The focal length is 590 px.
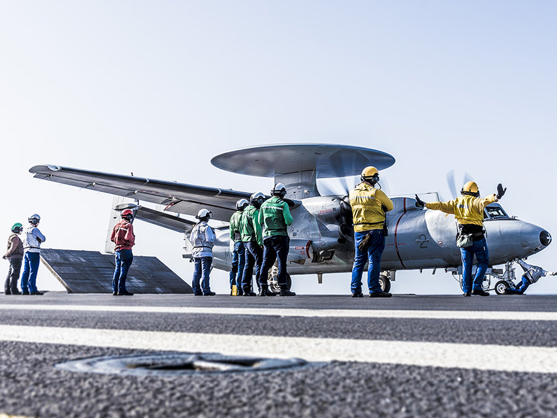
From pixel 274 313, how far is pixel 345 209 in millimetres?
8991

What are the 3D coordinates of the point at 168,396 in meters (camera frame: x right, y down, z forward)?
(-0.27, 0.46, 1.45)

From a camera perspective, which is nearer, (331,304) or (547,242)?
(331,304)

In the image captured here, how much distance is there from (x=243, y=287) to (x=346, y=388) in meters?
9.34

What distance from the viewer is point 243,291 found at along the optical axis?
427 inches

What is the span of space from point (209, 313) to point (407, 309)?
160cm

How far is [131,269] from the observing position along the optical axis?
21042 millimetres

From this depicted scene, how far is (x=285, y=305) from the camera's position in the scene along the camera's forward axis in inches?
218

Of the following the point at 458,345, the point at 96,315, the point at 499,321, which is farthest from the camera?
the point at 96,315

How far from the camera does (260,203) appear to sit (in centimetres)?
1104

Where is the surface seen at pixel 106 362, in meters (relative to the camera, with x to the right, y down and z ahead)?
(-0.59, 0.53, 2.03)

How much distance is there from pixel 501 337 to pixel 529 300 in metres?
4.36

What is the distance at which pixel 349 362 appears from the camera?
6.63 ft

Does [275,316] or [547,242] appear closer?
[275,316]

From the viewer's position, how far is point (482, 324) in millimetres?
3270

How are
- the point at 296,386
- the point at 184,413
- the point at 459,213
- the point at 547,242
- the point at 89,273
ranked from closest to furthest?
the point at 184,413, the point at 296,386, the point at 459,213, the point at 547,242, the point at 89,273

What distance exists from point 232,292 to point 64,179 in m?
5.71

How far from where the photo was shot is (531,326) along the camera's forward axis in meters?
3.17

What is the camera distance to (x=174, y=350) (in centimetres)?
238

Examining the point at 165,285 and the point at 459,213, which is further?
the point at 165,285

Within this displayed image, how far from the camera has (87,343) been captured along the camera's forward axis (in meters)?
2.63

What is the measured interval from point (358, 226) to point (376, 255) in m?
0.48

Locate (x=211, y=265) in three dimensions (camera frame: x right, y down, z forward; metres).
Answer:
(-1.28, 1.07, 11.20)
